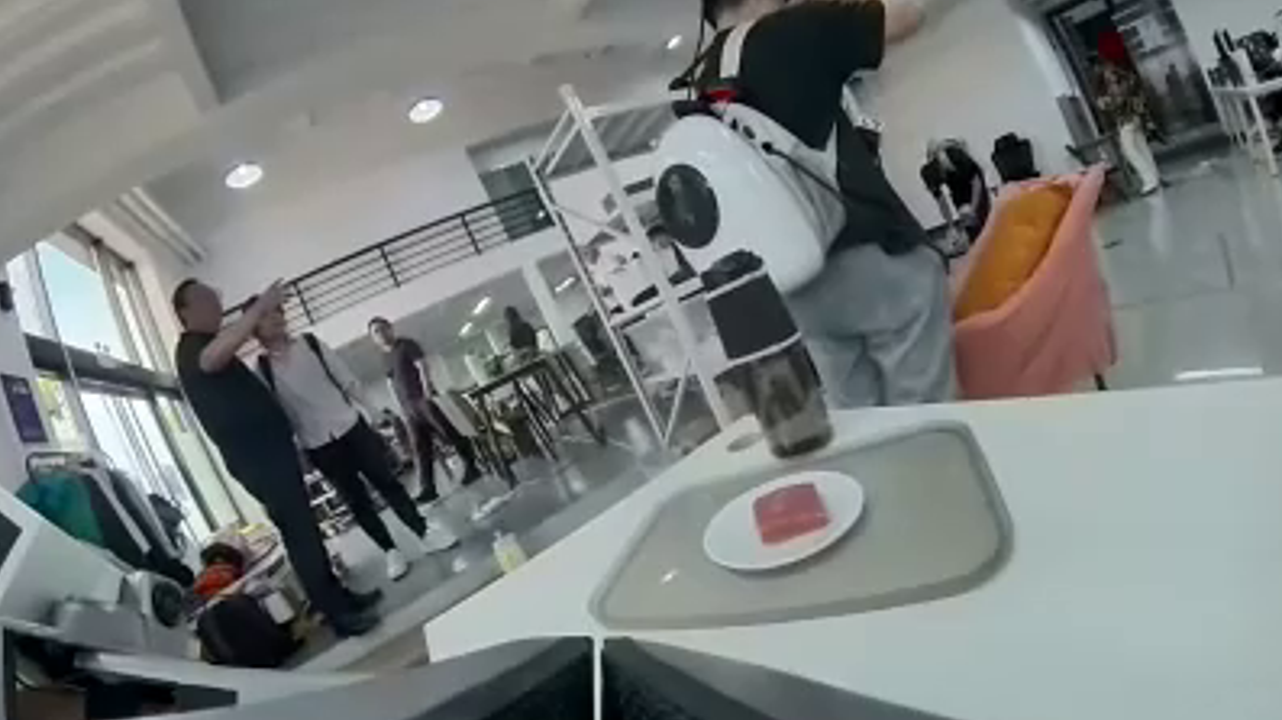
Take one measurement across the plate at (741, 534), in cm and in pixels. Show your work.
Actual size ≈ 15.5 cm
Edge pixels: (709, 552), (862, 491)
Size in pixels = √((862 - 709)² + (552 - 491)²) = 165 px
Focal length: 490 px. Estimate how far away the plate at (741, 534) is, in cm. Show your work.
Distance from the camera = focal length × actual size / size in pixels = 490 × 15.5 / 165 = 46.0 cm
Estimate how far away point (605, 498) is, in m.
2.451
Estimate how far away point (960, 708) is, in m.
0.193
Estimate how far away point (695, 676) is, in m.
0.088
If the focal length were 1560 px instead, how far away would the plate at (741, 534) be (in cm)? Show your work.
Distance from the camera = focal length × actual size / size in pixels = 1560 × 15.5 / 165 = 146.5 cm
